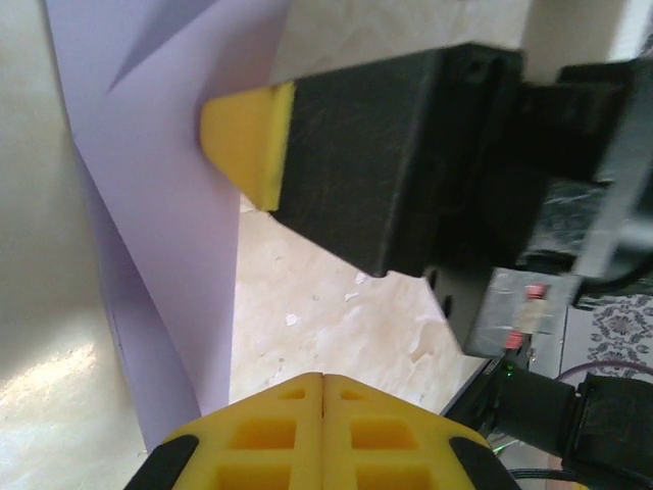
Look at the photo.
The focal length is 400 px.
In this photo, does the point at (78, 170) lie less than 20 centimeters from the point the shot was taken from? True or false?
True.
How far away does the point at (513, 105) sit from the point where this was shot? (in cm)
10.0
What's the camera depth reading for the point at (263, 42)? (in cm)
13.8
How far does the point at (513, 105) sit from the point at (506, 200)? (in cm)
2.8
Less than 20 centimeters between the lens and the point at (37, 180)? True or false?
True.
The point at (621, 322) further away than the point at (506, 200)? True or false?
True.
